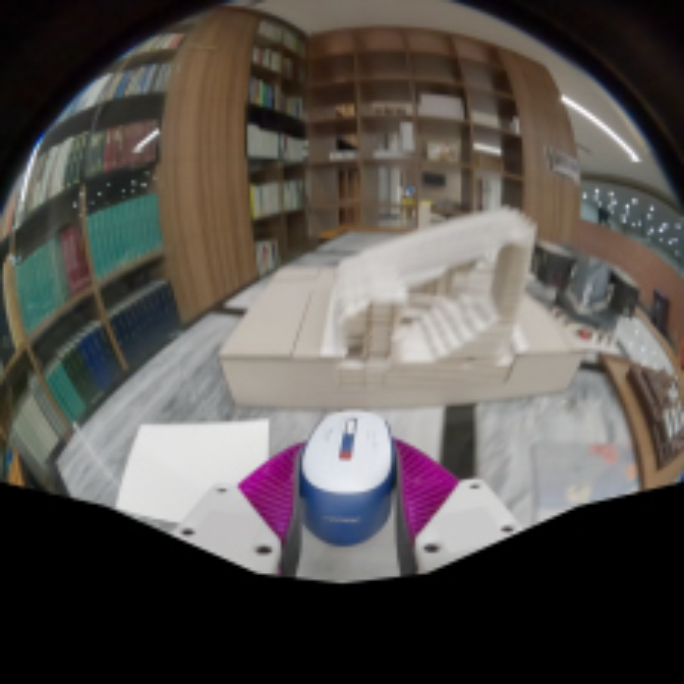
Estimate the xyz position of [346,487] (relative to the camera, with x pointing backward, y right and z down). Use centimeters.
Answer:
(-10.9, 0.2, 6.6)

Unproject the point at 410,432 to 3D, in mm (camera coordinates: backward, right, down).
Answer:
(-307, 83, 110)

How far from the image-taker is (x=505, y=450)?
26.4 cm

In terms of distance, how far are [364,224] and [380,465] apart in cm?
270.5

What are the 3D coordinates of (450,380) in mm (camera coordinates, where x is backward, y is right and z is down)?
(-314, 135, 48)

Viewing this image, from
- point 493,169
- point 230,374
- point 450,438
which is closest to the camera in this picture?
point 450,438

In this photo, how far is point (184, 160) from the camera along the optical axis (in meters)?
1.006

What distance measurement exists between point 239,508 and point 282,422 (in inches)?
9.80

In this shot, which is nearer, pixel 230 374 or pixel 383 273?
pixel 383 273

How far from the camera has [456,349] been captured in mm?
293

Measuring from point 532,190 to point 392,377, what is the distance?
263.9cm

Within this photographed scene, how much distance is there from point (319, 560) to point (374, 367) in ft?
0.707

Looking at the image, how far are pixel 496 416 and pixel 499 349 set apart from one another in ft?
0.322

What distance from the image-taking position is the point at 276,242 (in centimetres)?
203.3

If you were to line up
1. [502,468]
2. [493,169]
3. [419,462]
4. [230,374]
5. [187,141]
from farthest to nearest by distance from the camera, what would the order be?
[493,169]
[187,141]
[230,374]
[502,468]
[419,462]

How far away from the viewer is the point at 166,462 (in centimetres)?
25.2

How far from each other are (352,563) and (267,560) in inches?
7.01

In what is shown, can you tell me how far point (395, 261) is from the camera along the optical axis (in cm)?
30.6

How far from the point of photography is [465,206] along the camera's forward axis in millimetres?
2346

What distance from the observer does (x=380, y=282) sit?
10.82 inches

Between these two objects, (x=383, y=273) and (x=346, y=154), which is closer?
(x=383, y=273)

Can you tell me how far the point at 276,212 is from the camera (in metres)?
1.984
